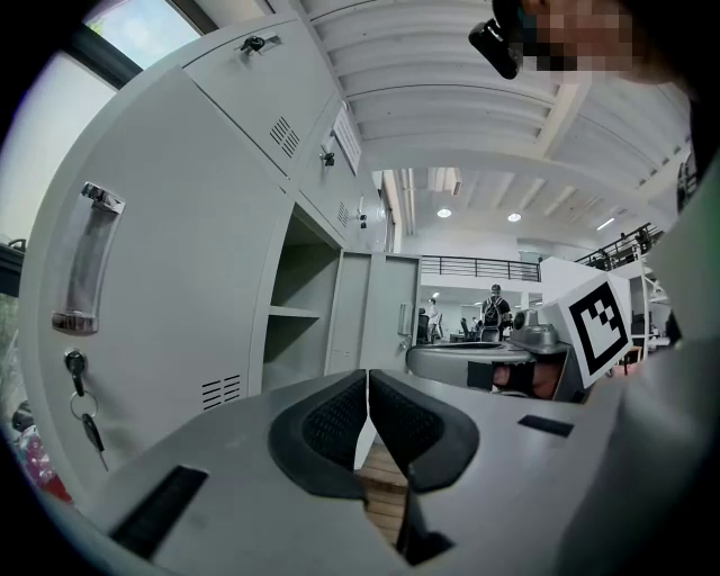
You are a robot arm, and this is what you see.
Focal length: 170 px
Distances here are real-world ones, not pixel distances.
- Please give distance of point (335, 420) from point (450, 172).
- 550 centimetres
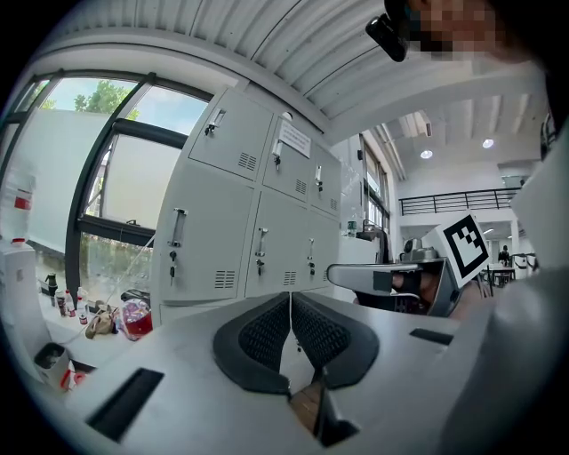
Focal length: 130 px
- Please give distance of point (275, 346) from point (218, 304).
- 43 centimetres
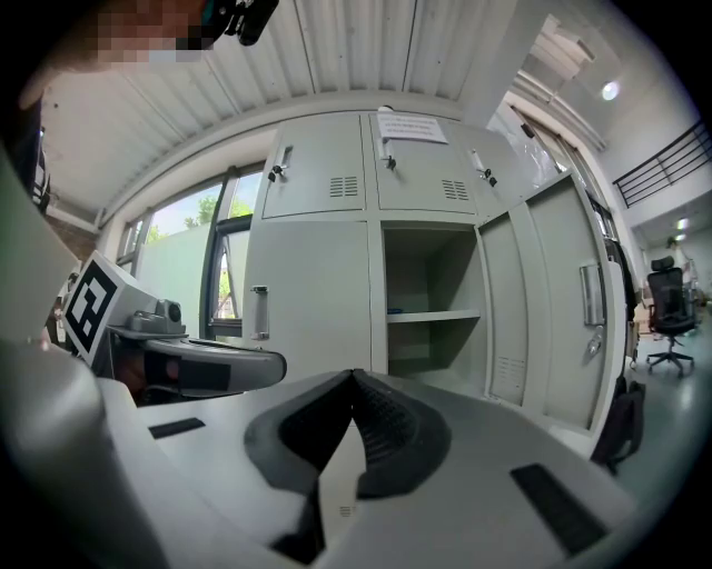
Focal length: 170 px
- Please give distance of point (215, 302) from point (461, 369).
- 162 centimetres
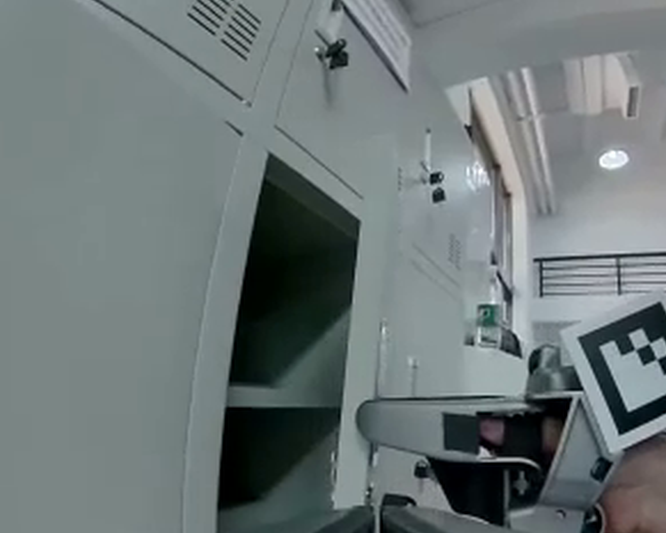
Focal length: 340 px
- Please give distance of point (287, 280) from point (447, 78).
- 158 centimetres
